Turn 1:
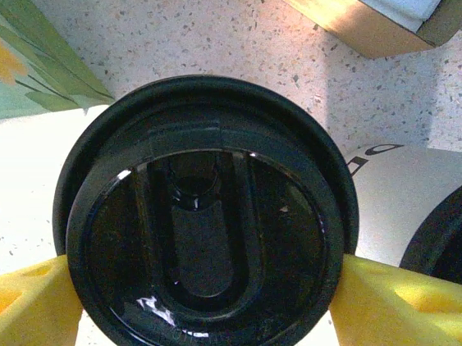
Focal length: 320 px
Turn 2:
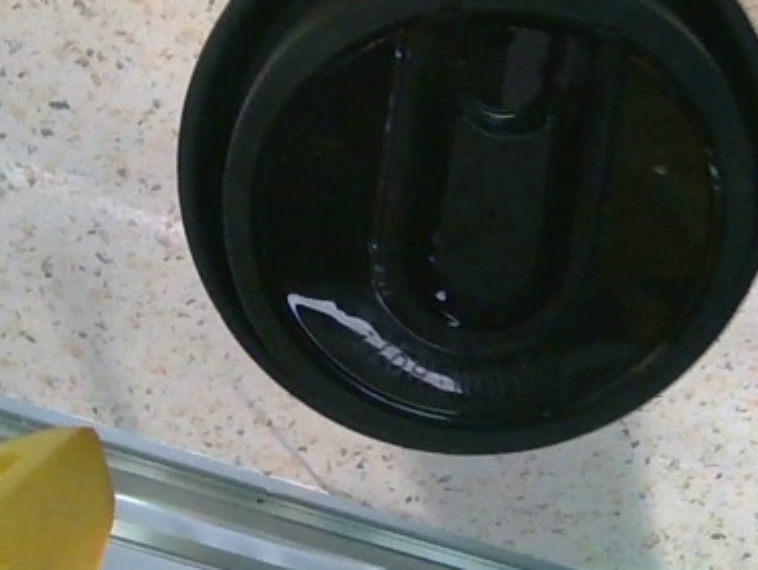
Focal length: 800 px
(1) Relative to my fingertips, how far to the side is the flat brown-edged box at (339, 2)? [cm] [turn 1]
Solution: 6.0 right
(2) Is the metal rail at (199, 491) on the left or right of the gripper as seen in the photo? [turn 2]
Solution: left
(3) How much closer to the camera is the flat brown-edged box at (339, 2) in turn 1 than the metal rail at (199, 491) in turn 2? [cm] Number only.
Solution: 11.7
